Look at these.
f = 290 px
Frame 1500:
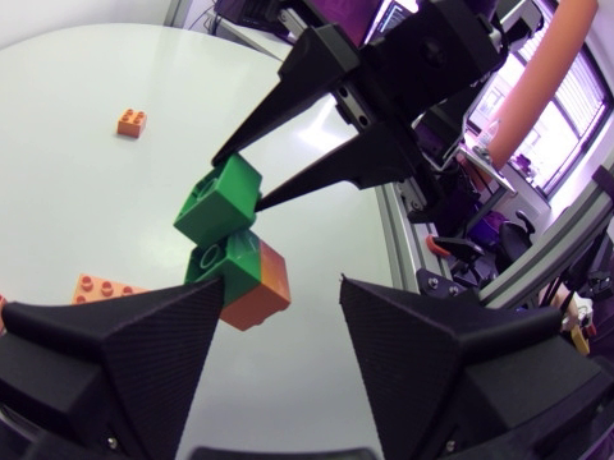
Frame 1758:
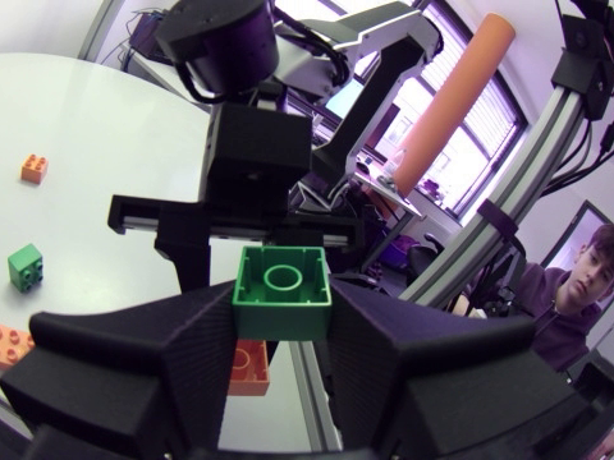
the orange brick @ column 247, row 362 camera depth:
14.5 centimetres
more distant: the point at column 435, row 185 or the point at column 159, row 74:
The point at column 435, row 185
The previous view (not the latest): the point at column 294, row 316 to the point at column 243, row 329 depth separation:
12.1 centimetres
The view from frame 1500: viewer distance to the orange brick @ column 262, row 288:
11.7 centimetres
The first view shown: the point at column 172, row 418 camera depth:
7.3 centimetres
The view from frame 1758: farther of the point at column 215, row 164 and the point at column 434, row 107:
The point at column 434, row 107
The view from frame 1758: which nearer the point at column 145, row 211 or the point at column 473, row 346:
The point at column 473, row 346
